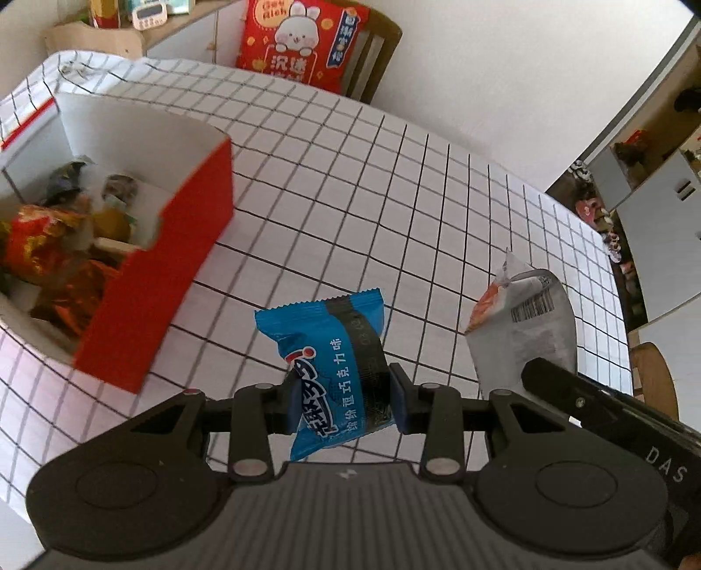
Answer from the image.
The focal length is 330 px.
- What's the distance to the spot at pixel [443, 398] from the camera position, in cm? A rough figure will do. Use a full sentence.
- Along the camera's viewing axis, the spot at pixel [443, 398] is 9 centimetres out.
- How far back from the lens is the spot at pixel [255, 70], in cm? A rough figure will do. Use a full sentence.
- The spot at pixel [255, 70] lies at roughly 79 centimetres from the camera.
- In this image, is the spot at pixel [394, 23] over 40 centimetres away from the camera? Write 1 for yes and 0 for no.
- 1
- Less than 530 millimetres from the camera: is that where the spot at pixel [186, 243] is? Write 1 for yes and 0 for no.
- 1
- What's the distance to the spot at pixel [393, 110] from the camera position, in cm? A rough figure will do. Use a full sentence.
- The range from the camera to the spot at pixel [393, 110] is 103 centimetres.
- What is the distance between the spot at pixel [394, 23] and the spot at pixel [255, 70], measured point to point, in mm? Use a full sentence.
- The spot at pixel [255, 70] lies at a distance from the spot at pixel [394, 23] of about 430 millimetres.
